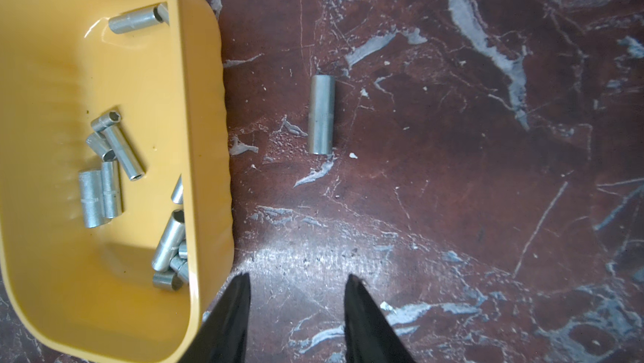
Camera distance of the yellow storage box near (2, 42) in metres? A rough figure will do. Approx. 0.18 m
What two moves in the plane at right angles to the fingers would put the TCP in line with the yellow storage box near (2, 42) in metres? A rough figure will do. Left by 0.21 m / up by 0.07 m
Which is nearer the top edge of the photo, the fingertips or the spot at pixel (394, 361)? The fingertips
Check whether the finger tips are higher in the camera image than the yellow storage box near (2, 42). No
